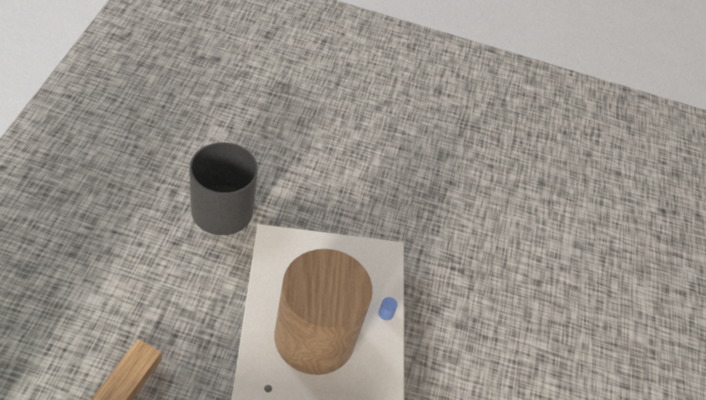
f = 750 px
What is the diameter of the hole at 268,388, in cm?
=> 0.4
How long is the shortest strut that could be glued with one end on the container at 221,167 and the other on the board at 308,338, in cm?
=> 1.1
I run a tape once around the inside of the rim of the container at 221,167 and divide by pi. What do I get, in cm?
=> 3.6
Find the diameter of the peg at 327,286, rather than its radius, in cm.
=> 4.4
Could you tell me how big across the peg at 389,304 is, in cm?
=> 0.9
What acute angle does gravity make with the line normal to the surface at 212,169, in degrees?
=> 89
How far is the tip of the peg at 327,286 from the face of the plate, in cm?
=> 5.1
